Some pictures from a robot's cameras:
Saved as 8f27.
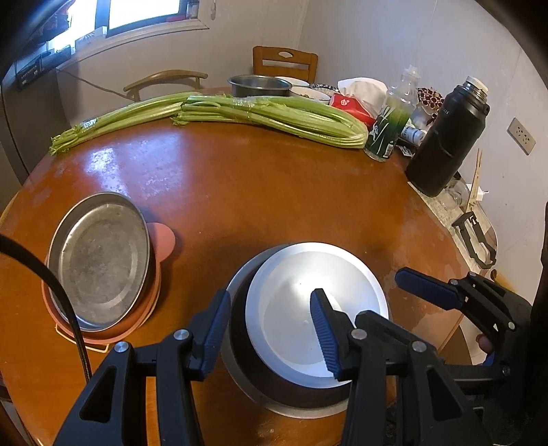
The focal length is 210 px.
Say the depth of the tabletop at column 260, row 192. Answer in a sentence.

Its depth is about 11 inches.

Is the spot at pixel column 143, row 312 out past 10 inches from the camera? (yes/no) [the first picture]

No

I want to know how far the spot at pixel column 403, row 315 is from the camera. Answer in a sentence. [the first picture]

It's 8 inches away.

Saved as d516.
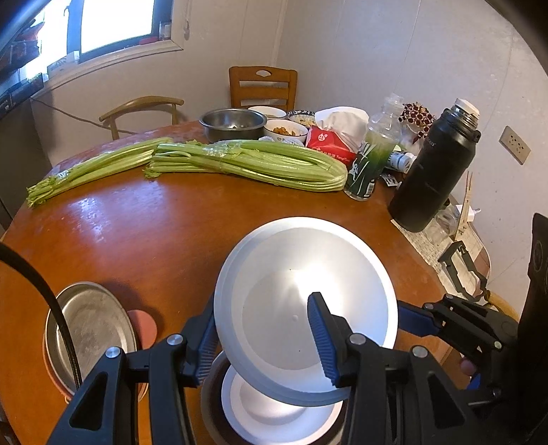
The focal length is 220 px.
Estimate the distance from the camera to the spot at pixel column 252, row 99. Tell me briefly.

42 inches, roughly.

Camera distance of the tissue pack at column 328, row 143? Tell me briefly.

About 18 inches.

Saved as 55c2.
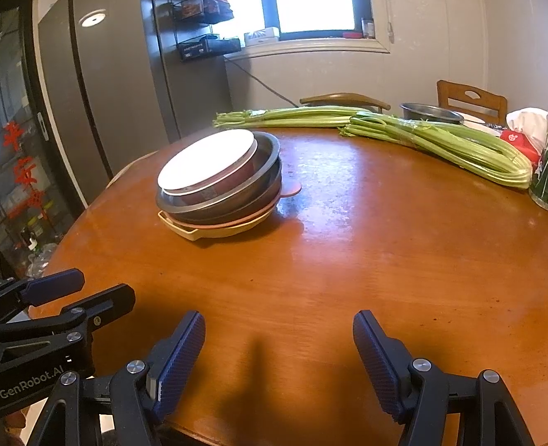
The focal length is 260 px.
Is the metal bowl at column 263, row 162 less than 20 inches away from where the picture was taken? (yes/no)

Yes

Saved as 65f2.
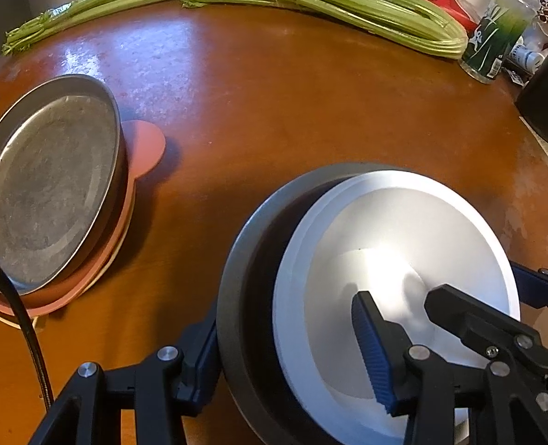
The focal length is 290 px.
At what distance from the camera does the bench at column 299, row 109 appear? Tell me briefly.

Close to 8 inches.

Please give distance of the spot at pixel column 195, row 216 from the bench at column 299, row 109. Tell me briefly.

Close to 5 inches.

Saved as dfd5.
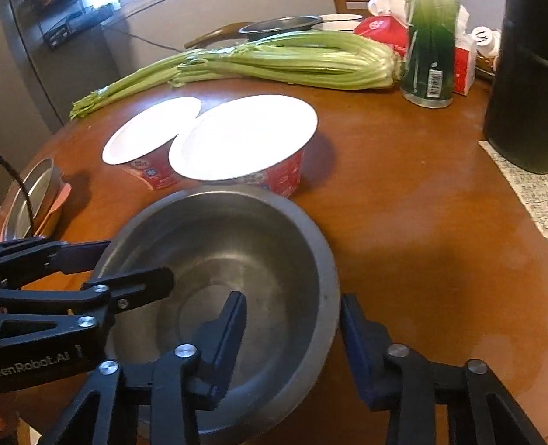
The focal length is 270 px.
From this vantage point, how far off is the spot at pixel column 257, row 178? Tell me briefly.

Roughly 6 inches.

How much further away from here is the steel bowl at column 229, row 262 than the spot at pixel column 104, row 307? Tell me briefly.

Just about 3 inches.

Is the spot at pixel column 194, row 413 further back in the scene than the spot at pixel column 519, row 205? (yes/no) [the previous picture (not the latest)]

No

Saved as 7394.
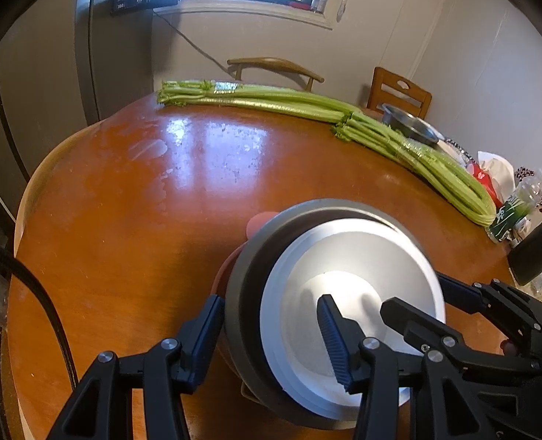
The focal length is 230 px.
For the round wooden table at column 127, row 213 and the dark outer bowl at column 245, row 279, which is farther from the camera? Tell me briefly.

The round wooden table, I'd say.

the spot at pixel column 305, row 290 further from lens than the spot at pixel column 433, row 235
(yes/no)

No

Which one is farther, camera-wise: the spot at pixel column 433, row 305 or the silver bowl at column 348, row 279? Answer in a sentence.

The silver bowl at column 348, row 279 is deeper.

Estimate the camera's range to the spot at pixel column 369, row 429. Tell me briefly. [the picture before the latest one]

Depth: 4 inches.

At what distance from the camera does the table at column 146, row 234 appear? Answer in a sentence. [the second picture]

The table at column 146, row 234 sits about 12 inches away.

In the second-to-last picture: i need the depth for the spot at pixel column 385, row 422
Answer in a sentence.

The depth is 4 inches.

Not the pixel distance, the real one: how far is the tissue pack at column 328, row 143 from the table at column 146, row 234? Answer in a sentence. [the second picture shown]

I'd say 16 inches.

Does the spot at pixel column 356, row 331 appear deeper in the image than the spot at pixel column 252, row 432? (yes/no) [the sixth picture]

No

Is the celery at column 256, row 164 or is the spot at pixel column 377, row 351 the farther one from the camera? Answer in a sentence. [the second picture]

It's the celery at column 256, row 164.

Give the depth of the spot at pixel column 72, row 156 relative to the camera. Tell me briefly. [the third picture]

46 inches from the camera.

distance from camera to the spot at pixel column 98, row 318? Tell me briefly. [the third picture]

4 inches from the camera.

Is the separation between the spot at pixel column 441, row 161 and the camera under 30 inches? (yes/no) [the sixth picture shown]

Yes

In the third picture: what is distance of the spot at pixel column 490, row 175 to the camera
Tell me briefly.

Around 12 inches.

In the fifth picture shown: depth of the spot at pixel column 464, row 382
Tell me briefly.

2 inches.

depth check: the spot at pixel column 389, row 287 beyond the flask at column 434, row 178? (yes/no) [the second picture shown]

No

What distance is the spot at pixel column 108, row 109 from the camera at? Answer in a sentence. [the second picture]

The depth is 33 inches.

